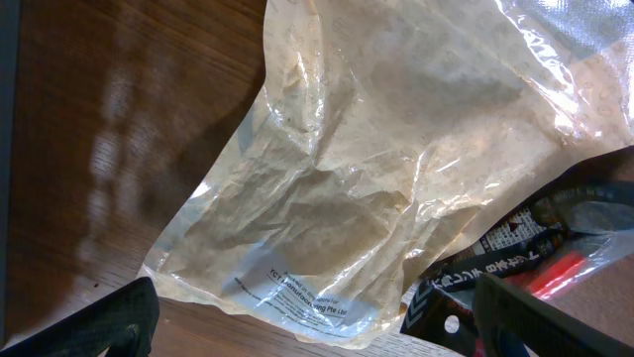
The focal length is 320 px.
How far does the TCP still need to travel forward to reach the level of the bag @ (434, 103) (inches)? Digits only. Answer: 3.2
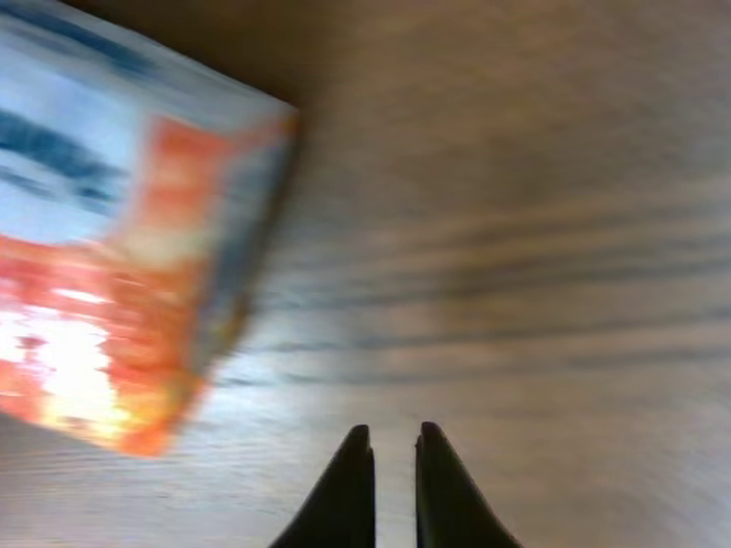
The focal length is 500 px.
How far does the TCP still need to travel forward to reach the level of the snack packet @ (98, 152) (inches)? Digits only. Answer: 0.4
